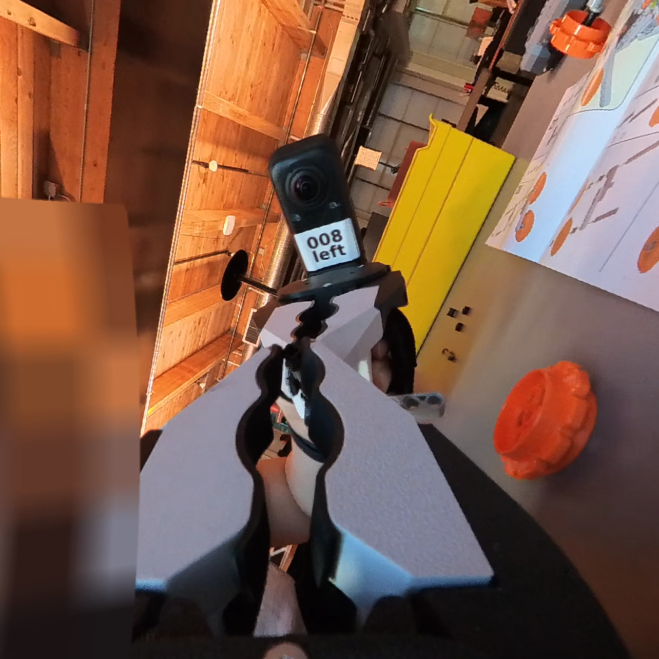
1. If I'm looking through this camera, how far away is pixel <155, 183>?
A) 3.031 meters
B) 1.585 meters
A
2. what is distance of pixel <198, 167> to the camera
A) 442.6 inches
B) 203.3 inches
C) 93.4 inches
B
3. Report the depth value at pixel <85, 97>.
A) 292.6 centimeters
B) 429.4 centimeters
A
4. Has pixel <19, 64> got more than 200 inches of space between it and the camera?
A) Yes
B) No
B
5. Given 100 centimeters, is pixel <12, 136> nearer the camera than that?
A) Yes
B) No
B
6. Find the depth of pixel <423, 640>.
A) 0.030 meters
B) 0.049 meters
B
